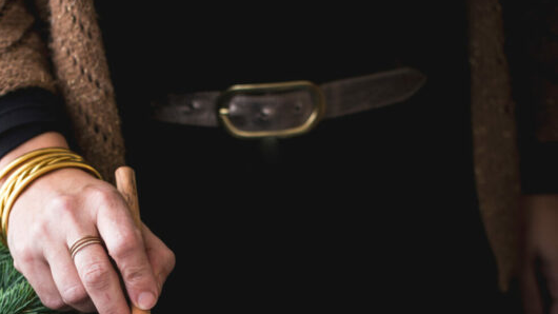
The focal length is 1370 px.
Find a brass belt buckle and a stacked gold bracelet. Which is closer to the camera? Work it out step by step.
Brass belt buckle: pixel (264, 91), depth ≈ 113.2 cm
Stacked gold bracelet: pixel (23, 179), depth ≈ 97.4 cm
Comparison: 97.4 < 113.2
Answer: stacked gold bracelet
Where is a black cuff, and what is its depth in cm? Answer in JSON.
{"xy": [12, 126], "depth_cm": 102.1}
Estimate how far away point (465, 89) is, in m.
1.214
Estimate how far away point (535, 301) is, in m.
1.258
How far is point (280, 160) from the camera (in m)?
1.185
